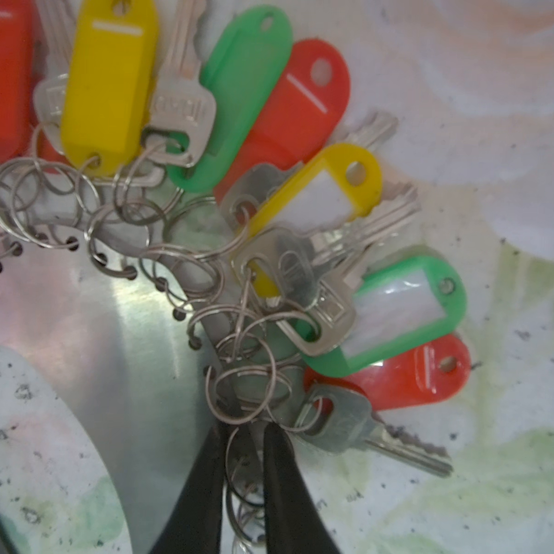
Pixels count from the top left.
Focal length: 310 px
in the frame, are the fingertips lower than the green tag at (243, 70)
Yes.
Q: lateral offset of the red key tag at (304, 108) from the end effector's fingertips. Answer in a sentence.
The arm's lateral step to align the jaws with the red key tag at (304, 108) is 1.7 centimetres to the right.
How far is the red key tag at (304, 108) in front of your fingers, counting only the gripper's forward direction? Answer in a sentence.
Along where the gripper points, the separation between its tips and the red key tag at (304, 108) is 3.1 centimetres.
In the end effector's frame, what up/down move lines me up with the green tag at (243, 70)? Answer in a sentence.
For the arm to point straight at the green tag at (243, 70), its up/down shift in the gripper frame is 9.4 centimetres up.
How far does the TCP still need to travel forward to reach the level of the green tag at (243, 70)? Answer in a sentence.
Along the tool axis, the green tag at (243, 70) sits beyond the tool tip by 3.3 centimetres.
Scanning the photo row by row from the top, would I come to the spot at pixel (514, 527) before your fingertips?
No.
